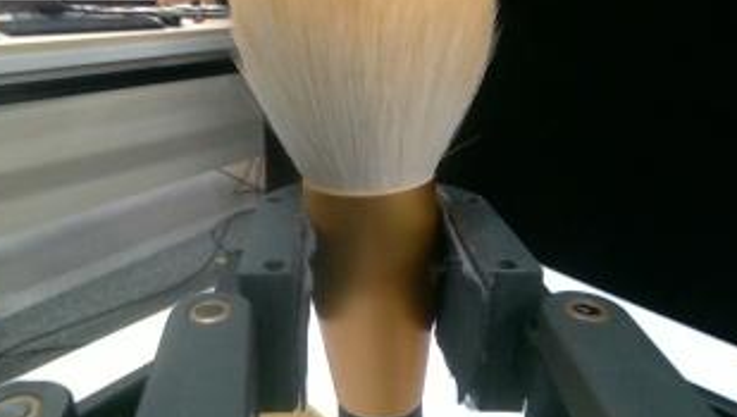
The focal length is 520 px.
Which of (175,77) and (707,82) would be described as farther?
(175,77)

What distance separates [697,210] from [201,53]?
1.04 meters

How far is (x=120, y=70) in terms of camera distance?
989 millimetres

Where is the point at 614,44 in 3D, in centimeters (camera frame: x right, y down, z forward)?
(42.0, -28.4, 92.2)

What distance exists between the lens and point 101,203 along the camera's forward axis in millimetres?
1466

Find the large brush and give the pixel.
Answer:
(366, 53)

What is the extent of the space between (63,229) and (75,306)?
0.24 meters

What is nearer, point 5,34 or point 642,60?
point 642,60

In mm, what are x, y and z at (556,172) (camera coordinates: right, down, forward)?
(359, -70, 1031)

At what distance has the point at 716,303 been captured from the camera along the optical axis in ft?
3.05

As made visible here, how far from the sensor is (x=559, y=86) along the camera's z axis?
99.0cm

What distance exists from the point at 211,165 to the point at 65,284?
23.60 inches

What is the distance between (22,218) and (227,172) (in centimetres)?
82.2

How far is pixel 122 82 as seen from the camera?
99.5 centimetres

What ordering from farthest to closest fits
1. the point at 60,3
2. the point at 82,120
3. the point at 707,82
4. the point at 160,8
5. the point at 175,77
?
the point at 160,8, the point at 60,3, the point at 82,120, the point at 175,77, the point at 707,82

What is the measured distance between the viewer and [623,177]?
3.129 ft

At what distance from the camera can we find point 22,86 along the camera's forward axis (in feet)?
2.76

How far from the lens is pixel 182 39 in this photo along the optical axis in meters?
1.46
